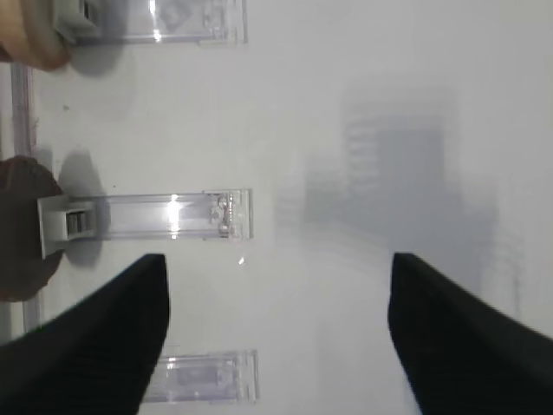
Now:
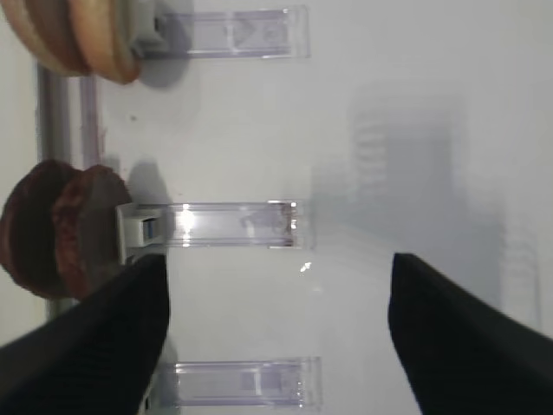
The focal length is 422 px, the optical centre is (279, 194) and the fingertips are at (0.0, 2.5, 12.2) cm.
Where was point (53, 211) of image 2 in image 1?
out of view
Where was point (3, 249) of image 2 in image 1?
out of view
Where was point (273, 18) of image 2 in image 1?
[210, 1]
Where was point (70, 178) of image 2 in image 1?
out of view
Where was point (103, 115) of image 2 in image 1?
[35, 105]
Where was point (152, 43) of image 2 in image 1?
[84, 28]
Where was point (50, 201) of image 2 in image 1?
out of view
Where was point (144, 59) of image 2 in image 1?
[76, 45]
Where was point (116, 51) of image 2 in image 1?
[30, 34]
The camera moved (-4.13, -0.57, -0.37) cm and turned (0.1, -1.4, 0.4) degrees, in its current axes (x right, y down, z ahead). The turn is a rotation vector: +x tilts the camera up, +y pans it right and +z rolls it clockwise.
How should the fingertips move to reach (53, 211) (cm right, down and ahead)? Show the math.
In image 1: out of view, so can't triangulate
Depth by eye ≈ 24.1 cm
Right of the camera = (x - centre x) × depth / focal length = (53 - 279) × 24.1 / 422 = -12.9 cm
Down from the camera = (y - centre y) × depth / focal length = (211 - 194) × 24.1 / 422 = 1.0 cm
From the fingertips = (right, down, depth) - fingertips = (-12.9, 1.0, 24.1) - (0.0, 2.5, 12.2) = (-12.9, -1.5, 11.9) cm
Between the fingers? no
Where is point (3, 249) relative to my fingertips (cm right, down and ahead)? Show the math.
In image 1: out of view, so can't triangulate
Depth by eye ≈ 23.9 cm
Right of the camera = (x - centre x) × depth / focal length = (3 - 279) × 23.9 / 422 = -15.6 cm
Down from the camera = (y - centre y) × depth / focal length = (249 - 194) × 23.9 / 422 = 3.1 cm
From the fingertips = (right, down, depth) - fingertips = (-15.6, 3.1, 23.9) - (0.0, 2.5, 12.2) = (-15.6, 0.6, 11.7) cm
Between the fingers? no
